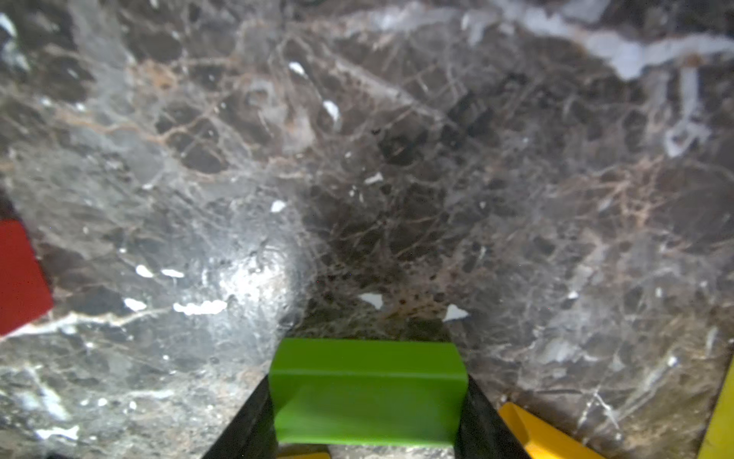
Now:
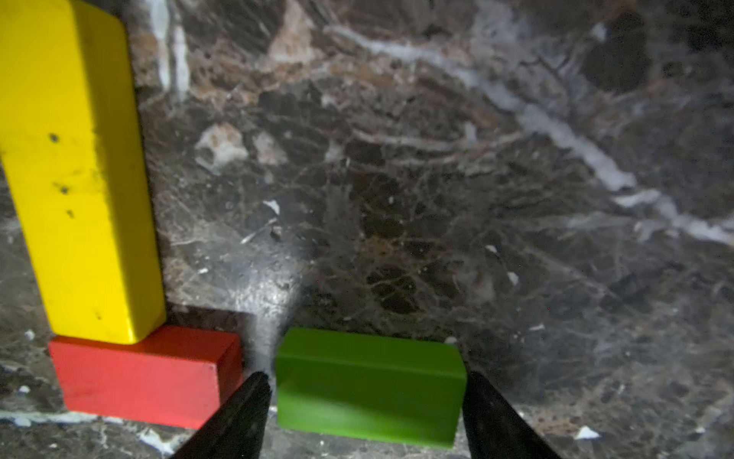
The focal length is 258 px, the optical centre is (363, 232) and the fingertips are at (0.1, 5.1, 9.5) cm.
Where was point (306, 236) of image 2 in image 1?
[59, 67]
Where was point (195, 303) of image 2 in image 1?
out of view
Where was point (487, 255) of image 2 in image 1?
[294, 78]
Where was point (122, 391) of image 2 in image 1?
out of view
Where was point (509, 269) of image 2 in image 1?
[324, 96]
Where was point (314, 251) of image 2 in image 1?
[79, 90]
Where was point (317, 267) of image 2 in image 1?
[88, 114]
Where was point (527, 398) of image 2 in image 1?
[382, 275]
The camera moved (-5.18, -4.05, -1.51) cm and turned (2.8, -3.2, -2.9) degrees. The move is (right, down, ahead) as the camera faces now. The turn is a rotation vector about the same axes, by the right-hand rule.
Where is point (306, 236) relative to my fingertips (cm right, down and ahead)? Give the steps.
Match in image 1: (59, 67)
Lens distortion: small
Without the rotation = (59, 67) rotated by (-2.8, 3.2, 2.9) degrees = (107, 80)
Parallax in x = 107 - 306 = -199 px
Pixels from centre = 107 - 363 = -256 px
Depth = (focal length * move right - pixels from centre * move ahead) / parallax = (258 * (-5.18) - (-256) * (-1.51)) / (-199) = (-1336.44 - 386.56) / (-199) = -1723 / (-199) = 8.7 cm
Right of the camera = (x - centre x) * depth / focal length = (306 - 363) * 8.7 / 258 = -1.9 cm
Down from the camera = (y - centre y) * depth / focal length = (236 - 232) * 8.7 / 258 = 0.1 cm
Offset = (right, down, depth) - fingertips = (-1.9, 0.1, 8.7) - (0.1, 5.1, 9.5) = (-2.0, -5.0, -0.8) cm
Between the fingers? no
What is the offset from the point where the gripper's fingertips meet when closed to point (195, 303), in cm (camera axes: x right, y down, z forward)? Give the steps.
Match in image 1: out of view, so can't triangulate
Depth ≈ 9.7 cm
Right of the camera ≈ -6.3 cm
Down from the camera ≈ 2.5 cm
Offset = (right, down, depth) - fingertips = (-6.3, 2.5, 9.7) - (0.1, 5.1, 9.5) = (-6.4, -2.6, 0.2) cm
Between the fingers? no
